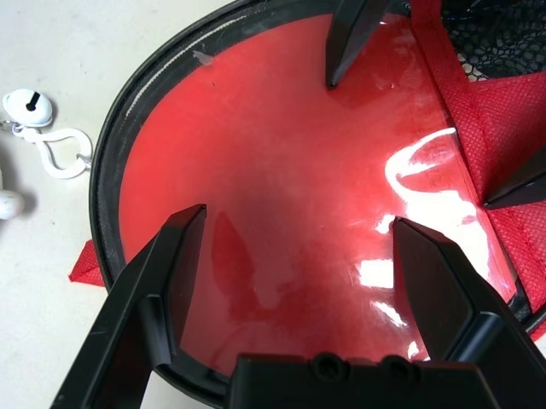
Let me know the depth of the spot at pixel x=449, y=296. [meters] 0.093 m.
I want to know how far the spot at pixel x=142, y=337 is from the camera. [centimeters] 8.1 cm.
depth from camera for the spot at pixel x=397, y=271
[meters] 0.136 m.
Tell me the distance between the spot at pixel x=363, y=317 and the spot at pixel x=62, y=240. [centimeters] 16.0 cm.
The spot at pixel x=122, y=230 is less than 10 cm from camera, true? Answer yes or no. No.
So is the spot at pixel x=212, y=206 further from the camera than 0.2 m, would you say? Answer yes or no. No.
